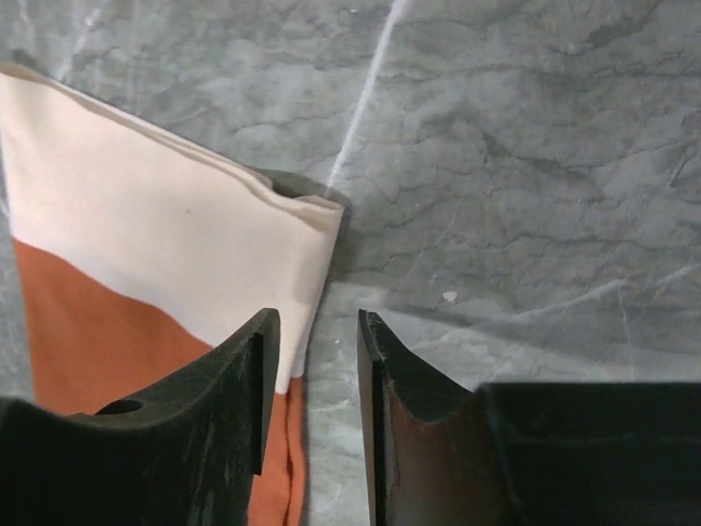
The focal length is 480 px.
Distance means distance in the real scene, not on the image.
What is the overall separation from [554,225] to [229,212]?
0.104m

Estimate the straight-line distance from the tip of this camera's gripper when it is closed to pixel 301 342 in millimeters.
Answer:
31

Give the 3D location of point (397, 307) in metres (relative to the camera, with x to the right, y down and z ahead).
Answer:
(0.015, 0.015, 0.158)

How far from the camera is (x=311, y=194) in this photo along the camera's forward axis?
151mm

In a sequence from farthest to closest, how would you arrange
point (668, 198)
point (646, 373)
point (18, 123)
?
point (18, 123)
point (646, 373)
point (668, 198)

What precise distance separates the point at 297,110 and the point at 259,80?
0.015m

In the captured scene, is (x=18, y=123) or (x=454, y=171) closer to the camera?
(x=454, y=171)

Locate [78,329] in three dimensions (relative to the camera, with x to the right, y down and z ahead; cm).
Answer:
(-13.7, 3.3, 23.3)

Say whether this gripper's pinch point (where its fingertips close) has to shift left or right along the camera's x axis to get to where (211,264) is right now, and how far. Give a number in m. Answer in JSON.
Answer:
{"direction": "left", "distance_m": 0.043}

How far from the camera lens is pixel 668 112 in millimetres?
107

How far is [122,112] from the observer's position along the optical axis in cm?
16.6

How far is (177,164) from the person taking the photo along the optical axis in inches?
6.48

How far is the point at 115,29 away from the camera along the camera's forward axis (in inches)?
5.98

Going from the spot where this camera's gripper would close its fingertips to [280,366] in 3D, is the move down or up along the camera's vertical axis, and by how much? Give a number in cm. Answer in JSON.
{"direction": "down", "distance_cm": 2.2}

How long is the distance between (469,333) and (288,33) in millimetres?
104

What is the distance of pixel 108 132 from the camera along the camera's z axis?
170 mm

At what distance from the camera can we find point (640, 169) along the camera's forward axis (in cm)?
11.3

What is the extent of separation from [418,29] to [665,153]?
0.065m

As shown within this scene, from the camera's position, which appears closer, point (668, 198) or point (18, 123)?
point (668, 198)

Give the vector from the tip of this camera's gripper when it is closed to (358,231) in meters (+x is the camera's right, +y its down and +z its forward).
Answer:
(0.012, -0.028, 0.002)

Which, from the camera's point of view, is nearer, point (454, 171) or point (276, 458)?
point (454, 171)

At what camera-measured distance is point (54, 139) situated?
0.184 meters

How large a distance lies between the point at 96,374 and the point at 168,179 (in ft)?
0.444

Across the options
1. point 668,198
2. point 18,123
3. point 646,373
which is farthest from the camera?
point 18,123

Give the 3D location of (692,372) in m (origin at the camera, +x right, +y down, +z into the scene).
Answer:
(0.092, 0.029, 0.130)

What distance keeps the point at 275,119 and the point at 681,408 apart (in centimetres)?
13.1

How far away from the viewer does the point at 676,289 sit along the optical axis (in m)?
0.123
